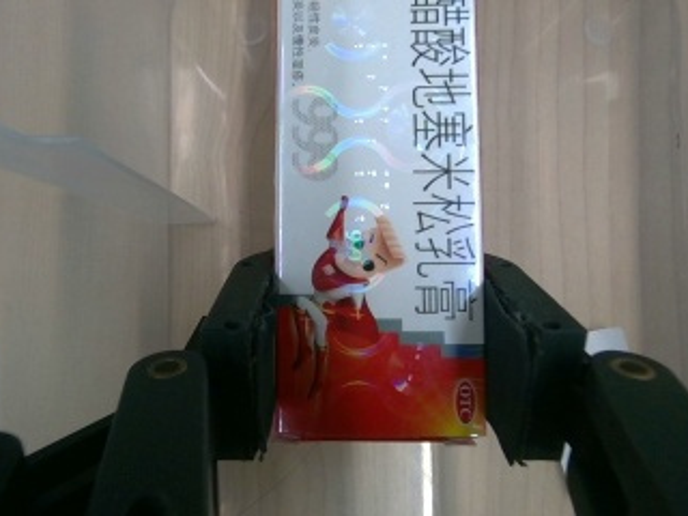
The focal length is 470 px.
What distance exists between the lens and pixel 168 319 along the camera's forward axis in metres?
0.151

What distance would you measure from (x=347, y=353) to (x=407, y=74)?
5.7cm

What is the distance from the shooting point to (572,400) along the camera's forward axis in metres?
0.074

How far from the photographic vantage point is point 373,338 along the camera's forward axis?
9.1 centimetres

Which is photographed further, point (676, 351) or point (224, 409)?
point (676, 351)

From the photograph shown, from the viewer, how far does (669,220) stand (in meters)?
0.159

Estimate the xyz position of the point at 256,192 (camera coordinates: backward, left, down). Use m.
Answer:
(-0.153, 0.029, -0.022)

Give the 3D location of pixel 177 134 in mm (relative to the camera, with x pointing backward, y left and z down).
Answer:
(-152, 55, -41)

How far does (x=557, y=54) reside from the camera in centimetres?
15.9

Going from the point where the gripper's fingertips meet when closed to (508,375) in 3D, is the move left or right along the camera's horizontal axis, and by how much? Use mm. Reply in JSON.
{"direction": "right", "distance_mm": 22}

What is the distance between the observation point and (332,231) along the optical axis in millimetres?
92

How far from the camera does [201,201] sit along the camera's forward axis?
0.152 meters

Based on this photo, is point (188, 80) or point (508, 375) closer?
point (508, 375)

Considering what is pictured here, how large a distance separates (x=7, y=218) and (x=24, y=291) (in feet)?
0.081

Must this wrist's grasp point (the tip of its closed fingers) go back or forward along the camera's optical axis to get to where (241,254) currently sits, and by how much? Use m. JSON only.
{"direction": "forward", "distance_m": 0.040}

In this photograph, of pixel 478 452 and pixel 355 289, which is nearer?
pixel 355 289

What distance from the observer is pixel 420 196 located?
0.304 ft

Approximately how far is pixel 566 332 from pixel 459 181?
1.39 inches

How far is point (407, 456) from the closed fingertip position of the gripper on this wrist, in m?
0.072

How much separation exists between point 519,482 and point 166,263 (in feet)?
0.449

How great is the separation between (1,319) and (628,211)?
0.211m

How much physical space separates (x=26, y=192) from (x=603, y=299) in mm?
194

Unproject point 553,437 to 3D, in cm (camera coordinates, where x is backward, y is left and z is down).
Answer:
(-7.7, -3.4, 2.9)

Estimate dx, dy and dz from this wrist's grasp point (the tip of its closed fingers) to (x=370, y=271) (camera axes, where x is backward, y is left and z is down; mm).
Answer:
(21, 1, -6)

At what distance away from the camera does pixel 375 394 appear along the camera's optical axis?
0.090 metres
